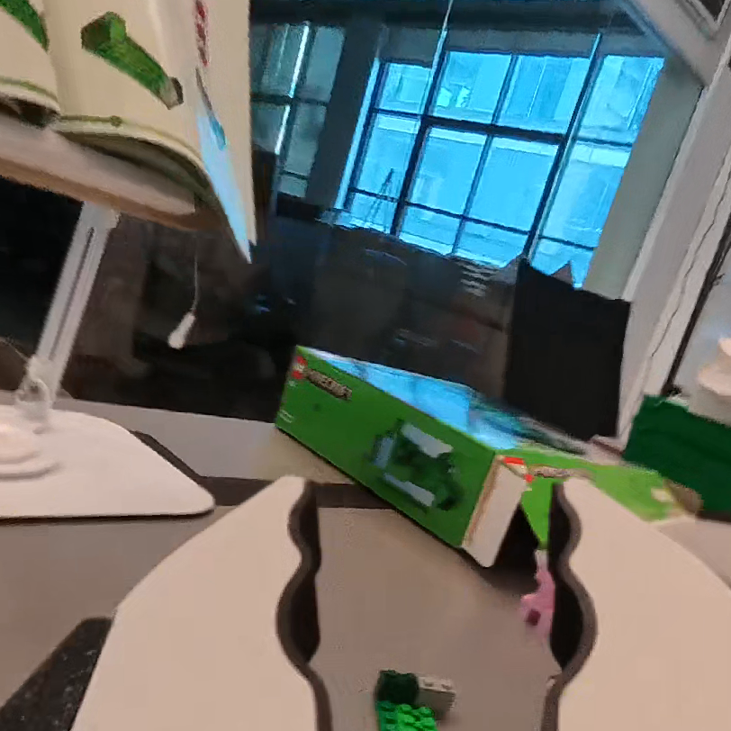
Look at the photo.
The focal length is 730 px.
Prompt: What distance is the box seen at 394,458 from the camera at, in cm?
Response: 54.9 centimeters

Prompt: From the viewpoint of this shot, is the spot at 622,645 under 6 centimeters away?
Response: No

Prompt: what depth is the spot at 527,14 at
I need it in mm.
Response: 5255 millimeters

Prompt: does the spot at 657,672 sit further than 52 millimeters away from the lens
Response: Yes

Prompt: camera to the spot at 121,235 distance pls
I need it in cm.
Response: 373.0 centimeters

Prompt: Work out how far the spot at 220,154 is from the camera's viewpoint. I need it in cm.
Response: 48.5 centimeters

